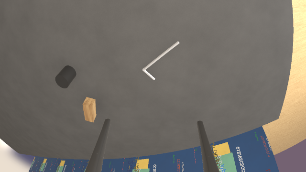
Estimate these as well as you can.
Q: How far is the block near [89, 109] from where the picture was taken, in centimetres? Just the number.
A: 24.5
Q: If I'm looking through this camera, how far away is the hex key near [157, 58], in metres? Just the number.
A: 0.192
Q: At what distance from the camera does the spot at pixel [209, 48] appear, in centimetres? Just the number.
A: 17.9
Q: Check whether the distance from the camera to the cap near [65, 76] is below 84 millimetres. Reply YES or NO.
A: NO
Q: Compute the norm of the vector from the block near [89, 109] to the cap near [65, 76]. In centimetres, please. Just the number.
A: 8.0
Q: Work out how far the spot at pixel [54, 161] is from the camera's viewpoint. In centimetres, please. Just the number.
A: 85.9
